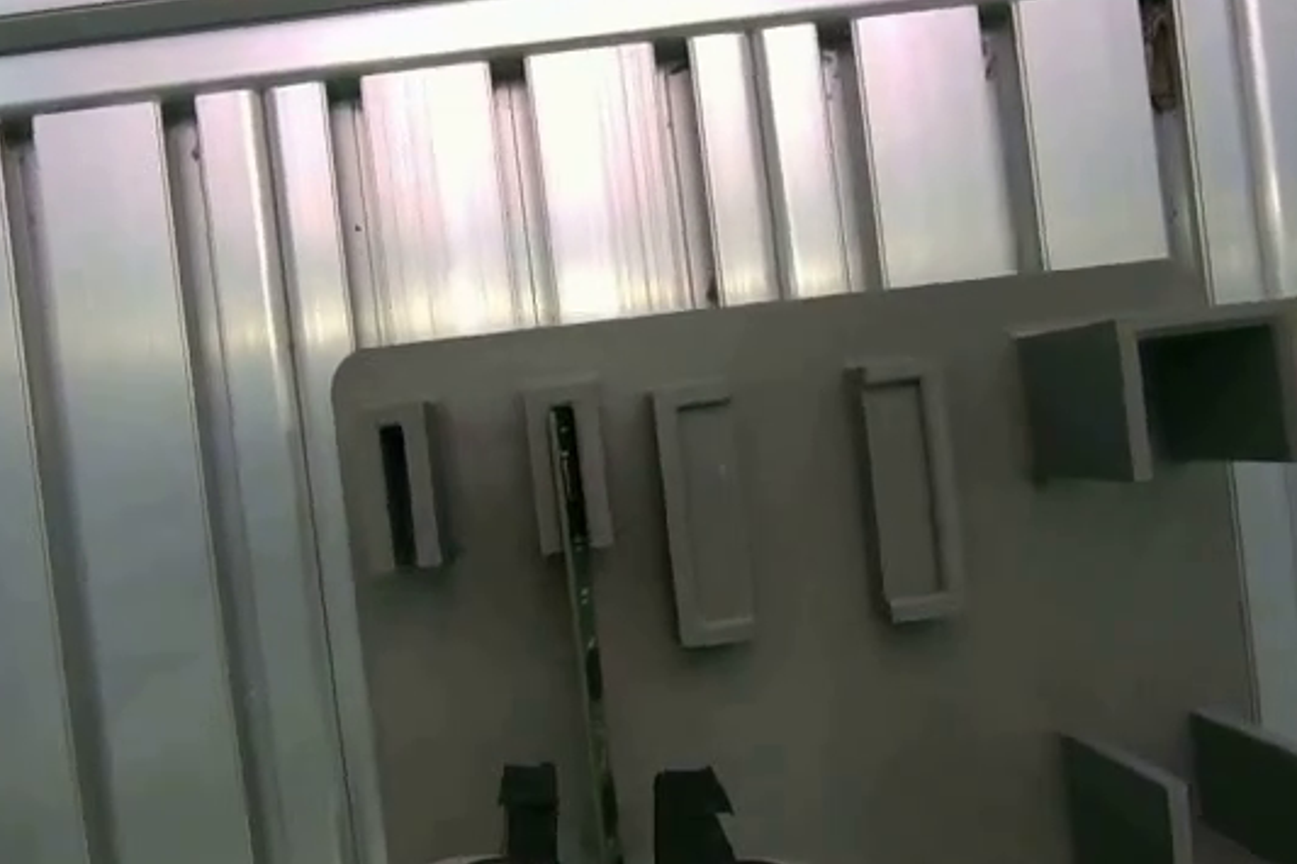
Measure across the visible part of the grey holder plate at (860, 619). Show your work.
True size: about 20.7 cm
Edges: (377, 724), (1243, 630)
Size in pixels = sqrt((1243 - 377)^2 + (724 - 630)^2) = 871 px
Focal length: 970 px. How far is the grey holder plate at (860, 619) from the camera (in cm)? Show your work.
Depth = focal length * true size / size in pixels = 970 * 20.7 / 871 = 23.1 cm
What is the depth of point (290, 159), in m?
0.233
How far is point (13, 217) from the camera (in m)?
0.234
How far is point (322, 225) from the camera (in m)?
0.233
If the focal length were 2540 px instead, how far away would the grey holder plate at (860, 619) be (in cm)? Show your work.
Depth = focal length * true size / size in pixels = 2540 * 20.7 / 871 = 60.4 cm
